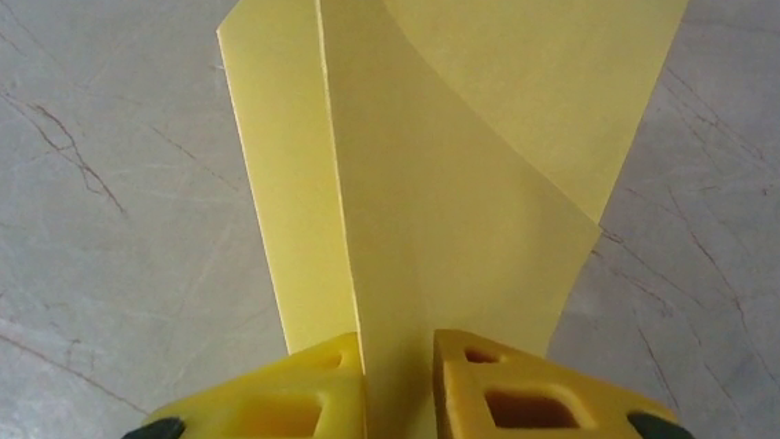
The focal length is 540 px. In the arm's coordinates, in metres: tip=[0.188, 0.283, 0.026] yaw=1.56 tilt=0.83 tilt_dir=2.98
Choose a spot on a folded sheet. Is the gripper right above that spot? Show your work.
Folded sheet: pixel (484, 99)
Going straight down, the gripper lands at: (404, 361)
Gap right in the image: about 0.021 m
Gap up in the image: about 0.057 m
Image right, in the arm's axes = (cos(yaw), sin(yaw)) = (cos(1.56), sin(1.56)) = (0.011, 1.000)
Image up, in the arm's axes = (-sin(yaw), cos(yaw)) = (-1.000, 0.011)
Move = gap right * image right + gap up * image up = 0.021 * (0.011, 1.000) + 0.057 * (-1.000, 0.011) = (-0.057, 0.022) m
New position = tip + move = (0.188, 0.283) + (-0.057, 0.022) = (0.131, 0.305) m
Length of the move = sqrt((-0.057)^2 + 0.022^2) = 0.061 m
Lined up (within 0.02 m)? 0.061 >= 0.02, so no
